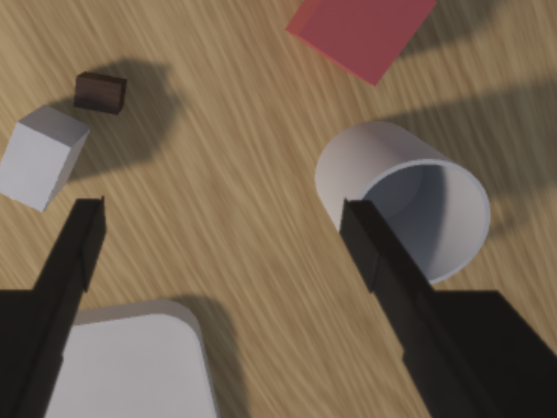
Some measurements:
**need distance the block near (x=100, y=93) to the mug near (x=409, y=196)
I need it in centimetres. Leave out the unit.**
25.0

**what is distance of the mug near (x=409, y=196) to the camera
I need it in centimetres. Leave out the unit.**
40.0

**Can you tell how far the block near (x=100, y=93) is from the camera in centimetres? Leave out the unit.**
31.4

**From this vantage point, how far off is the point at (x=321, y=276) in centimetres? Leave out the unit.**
42.6

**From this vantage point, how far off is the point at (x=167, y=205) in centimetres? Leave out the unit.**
38.1

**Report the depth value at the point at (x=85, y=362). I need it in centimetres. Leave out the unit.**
42.9

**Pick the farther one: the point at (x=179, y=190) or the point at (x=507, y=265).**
point at (x=507, y=265)

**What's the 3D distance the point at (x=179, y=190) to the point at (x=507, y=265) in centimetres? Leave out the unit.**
28.4

